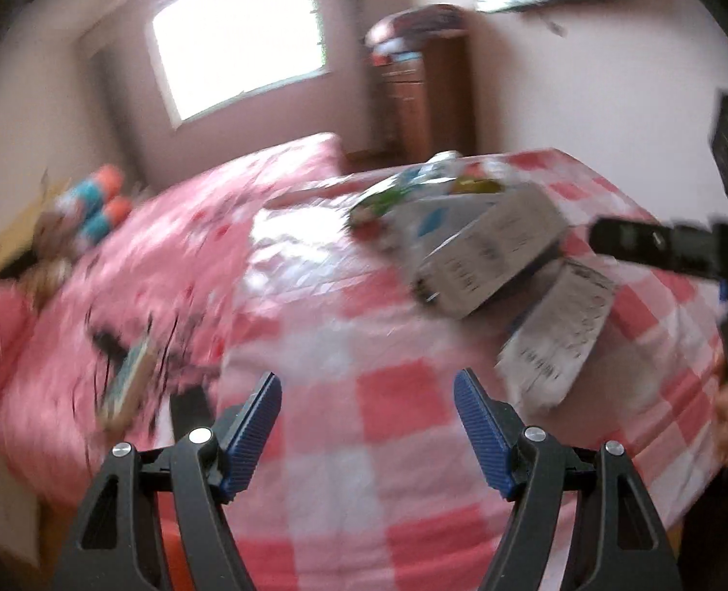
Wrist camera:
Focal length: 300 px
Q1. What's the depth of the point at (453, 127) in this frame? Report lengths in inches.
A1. 55.9 inches

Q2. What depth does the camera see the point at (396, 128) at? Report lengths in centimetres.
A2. 202.2 centimetres

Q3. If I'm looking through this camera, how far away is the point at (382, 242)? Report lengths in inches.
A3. 12.8 inches

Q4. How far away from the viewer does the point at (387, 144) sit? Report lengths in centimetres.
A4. 240.4 centimetres

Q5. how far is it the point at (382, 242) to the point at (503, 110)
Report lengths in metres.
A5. 1.304 metres

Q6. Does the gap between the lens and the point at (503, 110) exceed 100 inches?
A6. No

